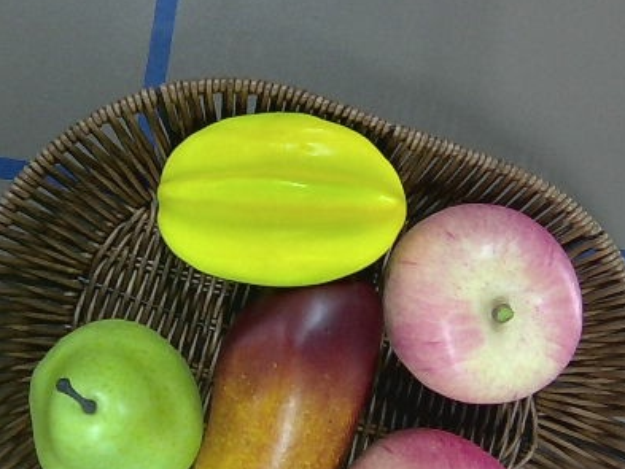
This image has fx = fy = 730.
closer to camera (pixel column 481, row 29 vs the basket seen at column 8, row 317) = the basket seen at column 8, row 317
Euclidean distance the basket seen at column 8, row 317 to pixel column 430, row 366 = 0.182 m
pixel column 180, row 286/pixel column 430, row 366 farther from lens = pixel column 180, row 286
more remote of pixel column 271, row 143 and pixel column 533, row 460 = pixel column 533, row 460
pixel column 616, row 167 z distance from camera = 0.380 m
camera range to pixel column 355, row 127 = 0.321 m
